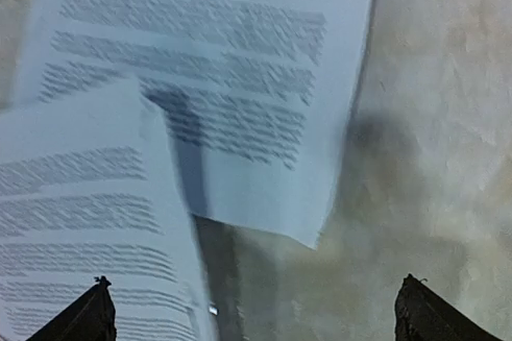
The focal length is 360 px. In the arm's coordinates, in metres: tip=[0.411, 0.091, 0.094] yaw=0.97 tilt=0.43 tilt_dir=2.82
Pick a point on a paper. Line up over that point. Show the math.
Paper: at (67, 196)
Going straight down, the gripper lands at: (275, 222)
Offset right in the picture ≈ -0.124 m
Offset up in the picture ≈ 0.010 m
Picture right, in the arm's axes = (cos(yaw), sin(yaw)) = (cos(0.97), sin(0.97)) = (0.565, 0.825)
Picture up, in the arm's axes = (-sin(yaw), cos(yaw)) = (-0.825, 0.565)
Move = offset right × picture right + offset up × picture up = -0.124 × (0.565, 0.825) + 0.010 × (-0.825, 0.565) = (-0.078, -0.097) m
Goal = tip + move = (0.411, 0.091) + (-0.078, -0.097) = (0.333, -0.006) m
Length of the move = √((-0.078)² + (-0.097)²) = 0.124 m
Lined up before moving (within 0.02 m)? 0.124 ≥ 0.02, so no
